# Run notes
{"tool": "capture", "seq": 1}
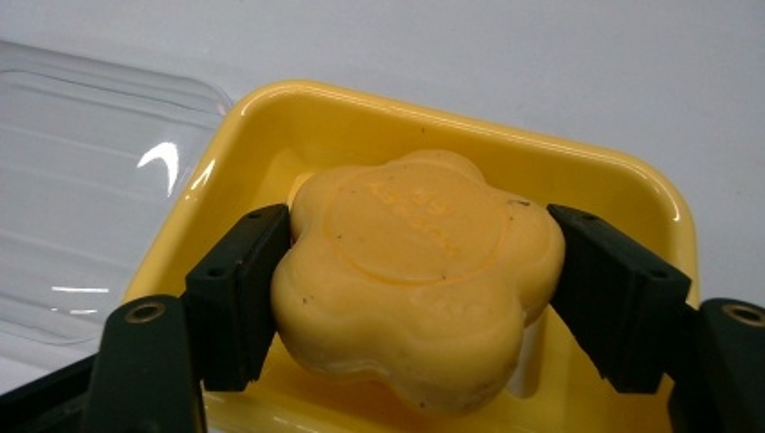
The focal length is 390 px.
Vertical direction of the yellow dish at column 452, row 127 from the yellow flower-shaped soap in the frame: up
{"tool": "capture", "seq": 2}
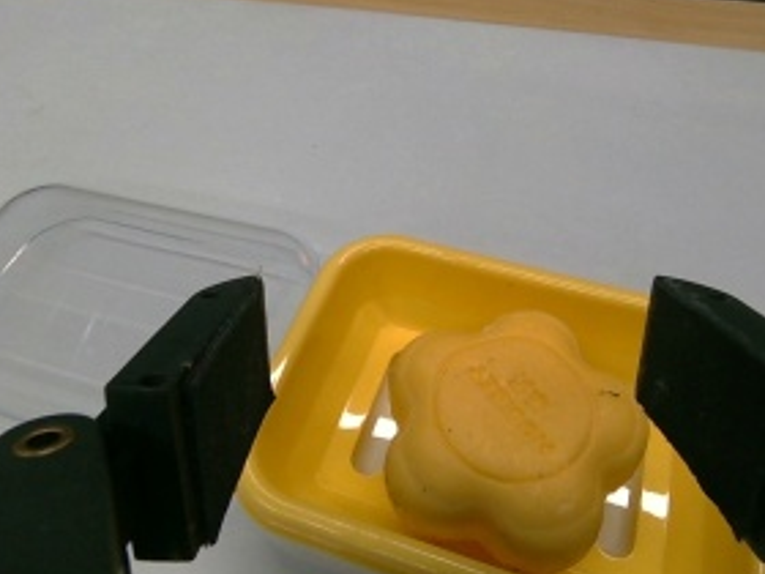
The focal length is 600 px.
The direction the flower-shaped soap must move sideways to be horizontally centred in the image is left.
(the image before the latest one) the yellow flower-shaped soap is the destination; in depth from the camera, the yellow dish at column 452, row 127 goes closer
